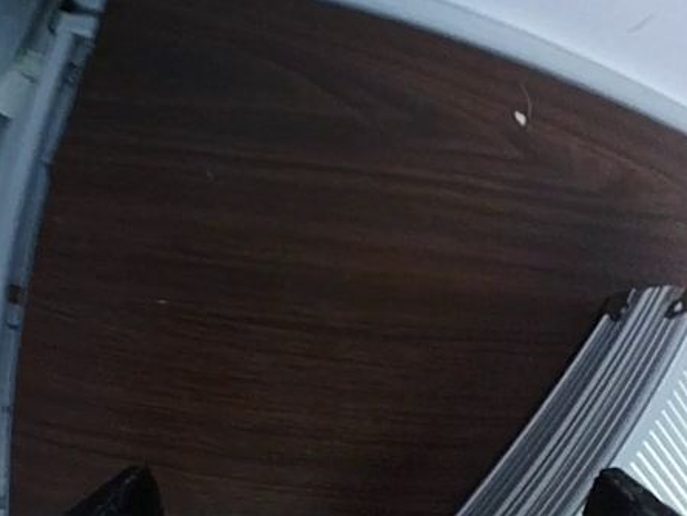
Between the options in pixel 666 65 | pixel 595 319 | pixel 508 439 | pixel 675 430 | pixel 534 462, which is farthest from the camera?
pixel 666 65

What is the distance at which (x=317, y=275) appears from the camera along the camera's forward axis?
0.670 feet

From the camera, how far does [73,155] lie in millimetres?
183

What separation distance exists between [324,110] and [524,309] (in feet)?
0.414

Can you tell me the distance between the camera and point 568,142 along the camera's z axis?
248 mm

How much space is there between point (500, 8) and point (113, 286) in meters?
0.233

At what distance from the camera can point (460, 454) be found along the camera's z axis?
21.1 centimetres

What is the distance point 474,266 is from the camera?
0.224 metres

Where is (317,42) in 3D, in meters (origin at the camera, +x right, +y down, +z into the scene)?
(-0.012, -0.095, 0.217)

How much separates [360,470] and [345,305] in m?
0.068

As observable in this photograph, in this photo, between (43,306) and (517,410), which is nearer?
(43,306)

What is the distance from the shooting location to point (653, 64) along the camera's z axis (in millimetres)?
262

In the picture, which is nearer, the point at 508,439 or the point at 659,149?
the point at 508,439

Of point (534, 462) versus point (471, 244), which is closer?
point (534, 462)

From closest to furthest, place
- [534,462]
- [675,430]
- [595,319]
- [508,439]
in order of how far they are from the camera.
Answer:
1. [675,430]
2. [534,462]
3. [508,439]
4. [595,319]

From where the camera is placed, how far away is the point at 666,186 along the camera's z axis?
0.875ft

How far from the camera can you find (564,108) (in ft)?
0.822

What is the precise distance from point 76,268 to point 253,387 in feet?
0.267

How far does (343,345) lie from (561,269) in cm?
11.4

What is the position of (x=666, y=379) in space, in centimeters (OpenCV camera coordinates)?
(12.5, 4.8, 17.1)

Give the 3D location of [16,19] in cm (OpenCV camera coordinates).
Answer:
(-16.3, -11.5, 20.3)

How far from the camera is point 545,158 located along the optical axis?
0.242 m

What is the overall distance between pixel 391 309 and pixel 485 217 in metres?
0.062
